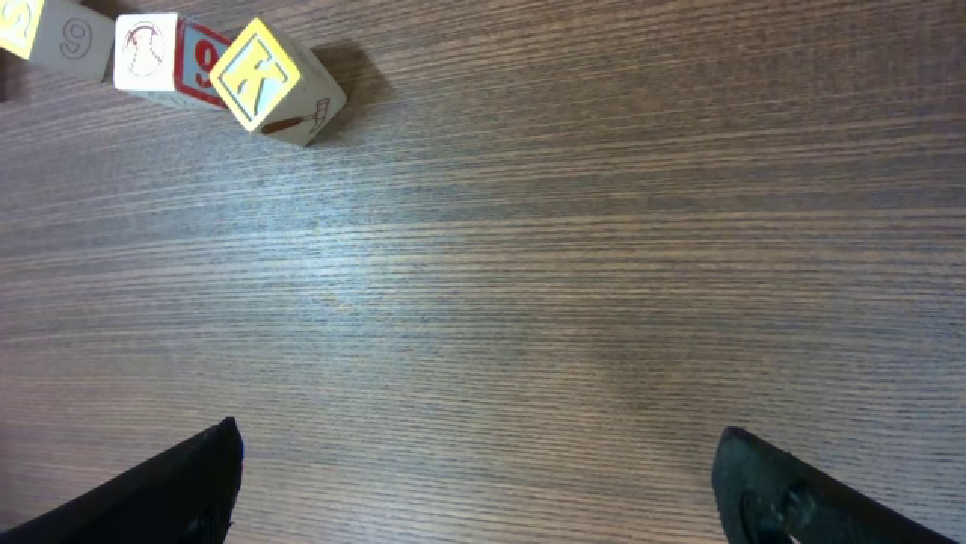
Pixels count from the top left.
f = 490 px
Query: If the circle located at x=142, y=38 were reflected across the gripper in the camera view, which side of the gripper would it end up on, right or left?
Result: right
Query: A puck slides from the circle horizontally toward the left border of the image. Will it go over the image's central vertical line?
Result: no
